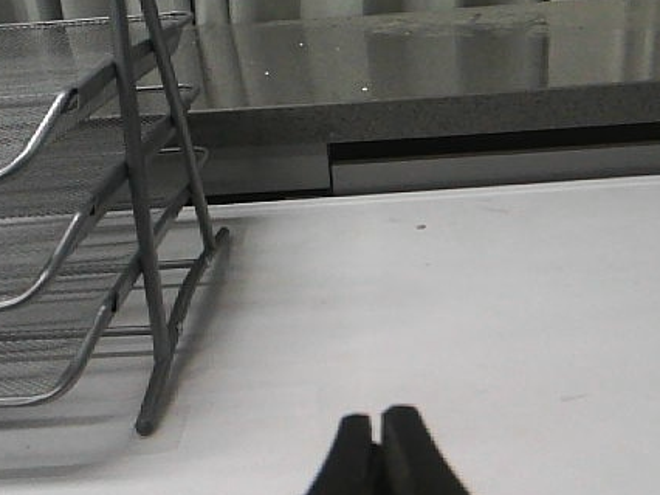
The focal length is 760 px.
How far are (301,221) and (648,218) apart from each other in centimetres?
31.4

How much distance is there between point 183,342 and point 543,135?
426 millimetres

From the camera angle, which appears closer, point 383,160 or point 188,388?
point 188,388

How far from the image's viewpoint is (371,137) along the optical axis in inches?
29.47

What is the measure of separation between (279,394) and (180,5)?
1.01 metres

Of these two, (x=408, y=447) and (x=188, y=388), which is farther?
(x=188, y=388)

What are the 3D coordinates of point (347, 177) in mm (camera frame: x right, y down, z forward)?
(18, -71, 774)

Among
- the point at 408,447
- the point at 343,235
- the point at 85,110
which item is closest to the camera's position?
the point at 408,447

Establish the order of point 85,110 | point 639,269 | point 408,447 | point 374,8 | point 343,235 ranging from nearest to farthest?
point 408,447
point 85,110
point 639,269
point 343,235
point 374,8

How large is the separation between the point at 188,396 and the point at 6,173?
0.18m

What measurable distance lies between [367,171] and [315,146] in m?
0.06

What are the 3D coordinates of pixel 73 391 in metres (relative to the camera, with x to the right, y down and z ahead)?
(-0.162, 0.091, 0.494)

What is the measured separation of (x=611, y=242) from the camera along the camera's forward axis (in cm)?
62.7

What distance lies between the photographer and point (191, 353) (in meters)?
0.53

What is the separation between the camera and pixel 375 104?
73.6cm

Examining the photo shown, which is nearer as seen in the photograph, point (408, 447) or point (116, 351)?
point (408, 447)

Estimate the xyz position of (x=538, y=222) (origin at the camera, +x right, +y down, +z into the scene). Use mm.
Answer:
(186, -22, 675)

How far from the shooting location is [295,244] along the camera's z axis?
0.68 meters

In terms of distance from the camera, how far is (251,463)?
41.6 centimetres

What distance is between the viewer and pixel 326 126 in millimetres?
747

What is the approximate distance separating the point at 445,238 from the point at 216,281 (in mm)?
200

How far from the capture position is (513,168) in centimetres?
76.2

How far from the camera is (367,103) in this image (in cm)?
73.6
